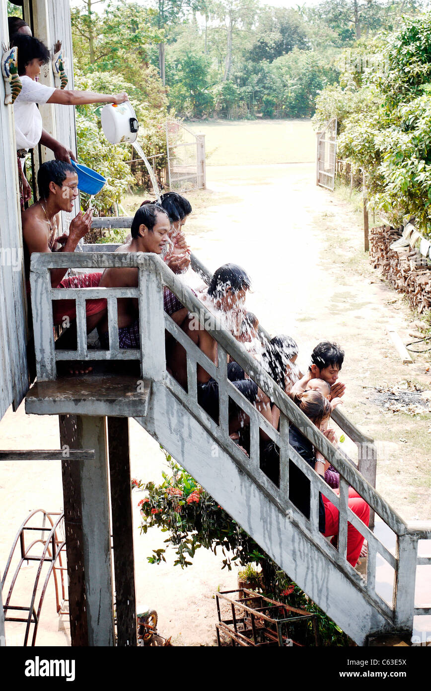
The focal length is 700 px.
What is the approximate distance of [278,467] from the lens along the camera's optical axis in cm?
395

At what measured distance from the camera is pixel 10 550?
6559mm

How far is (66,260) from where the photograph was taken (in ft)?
11.0

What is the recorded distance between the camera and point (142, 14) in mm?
26625

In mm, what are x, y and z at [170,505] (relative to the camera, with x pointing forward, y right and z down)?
(5188, -332, 1181)

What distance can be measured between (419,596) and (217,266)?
457 inches

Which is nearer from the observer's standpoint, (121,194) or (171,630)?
(171,630)

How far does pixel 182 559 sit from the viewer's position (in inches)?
204

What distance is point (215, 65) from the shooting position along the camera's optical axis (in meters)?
55.6

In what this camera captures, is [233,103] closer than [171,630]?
No

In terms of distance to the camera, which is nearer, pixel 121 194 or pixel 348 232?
pixel 121 194

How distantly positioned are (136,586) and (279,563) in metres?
2.92

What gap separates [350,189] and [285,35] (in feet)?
130

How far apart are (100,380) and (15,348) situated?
439 mm

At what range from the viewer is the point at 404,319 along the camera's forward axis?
12.6 metres

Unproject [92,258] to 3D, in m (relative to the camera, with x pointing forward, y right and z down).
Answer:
(3.38, -0.59, -0.42)

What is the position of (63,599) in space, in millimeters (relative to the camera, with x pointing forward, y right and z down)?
(6008, -1300, 2170)

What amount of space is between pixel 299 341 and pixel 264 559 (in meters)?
6.34

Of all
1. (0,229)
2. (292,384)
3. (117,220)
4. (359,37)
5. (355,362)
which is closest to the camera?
(0,229)

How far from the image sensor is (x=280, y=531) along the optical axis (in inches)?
149

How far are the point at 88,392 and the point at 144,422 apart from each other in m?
0.38

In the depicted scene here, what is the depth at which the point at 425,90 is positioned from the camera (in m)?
11.8

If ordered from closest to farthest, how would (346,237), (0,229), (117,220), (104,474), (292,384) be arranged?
(0,229) < (104,474) < (292,384) < (117,220) < (346,237)
